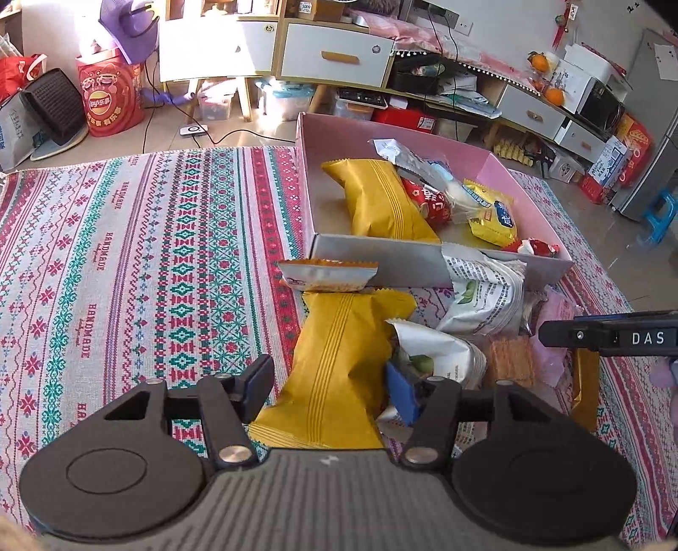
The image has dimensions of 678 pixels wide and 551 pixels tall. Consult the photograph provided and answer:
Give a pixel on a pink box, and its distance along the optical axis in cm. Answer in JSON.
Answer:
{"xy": [500, 168], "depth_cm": 33.6}

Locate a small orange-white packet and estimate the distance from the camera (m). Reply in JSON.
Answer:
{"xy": [329, 276], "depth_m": 0.165}

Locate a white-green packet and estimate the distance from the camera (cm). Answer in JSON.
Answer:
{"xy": [441, 356], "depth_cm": 15.7}

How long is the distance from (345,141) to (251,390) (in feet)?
0.996

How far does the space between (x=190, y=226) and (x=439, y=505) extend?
0.821 feet

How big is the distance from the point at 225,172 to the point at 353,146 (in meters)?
0.146

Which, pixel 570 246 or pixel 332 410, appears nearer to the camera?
pixel 332 410

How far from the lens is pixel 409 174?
0.275 meters

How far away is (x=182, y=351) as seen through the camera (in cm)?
17.5

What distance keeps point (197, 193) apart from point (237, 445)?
0.836 feet

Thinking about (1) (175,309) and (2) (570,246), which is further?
(2) (570,246)

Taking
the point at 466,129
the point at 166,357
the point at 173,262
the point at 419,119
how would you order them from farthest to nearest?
the point at 466,129 → the point at 419,119 → the point at 173,262 → the point at 166,357

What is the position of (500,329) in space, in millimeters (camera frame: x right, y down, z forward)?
(116, 26, 190)

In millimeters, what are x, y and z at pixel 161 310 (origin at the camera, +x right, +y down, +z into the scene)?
(-111, 13, 187)

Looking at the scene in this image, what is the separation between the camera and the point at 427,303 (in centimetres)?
22.9

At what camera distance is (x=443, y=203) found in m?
0.258

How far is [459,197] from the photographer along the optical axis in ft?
0.906

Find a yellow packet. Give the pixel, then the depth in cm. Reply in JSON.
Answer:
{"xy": [339, 360], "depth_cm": 14.3}

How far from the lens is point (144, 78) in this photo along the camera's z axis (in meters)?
0.854

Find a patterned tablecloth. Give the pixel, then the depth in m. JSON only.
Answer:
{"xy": [127, 254], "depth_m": 0.206}

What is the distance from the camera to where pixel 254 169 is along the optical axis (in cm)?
29.7

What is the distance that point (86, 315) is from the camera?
169 mm
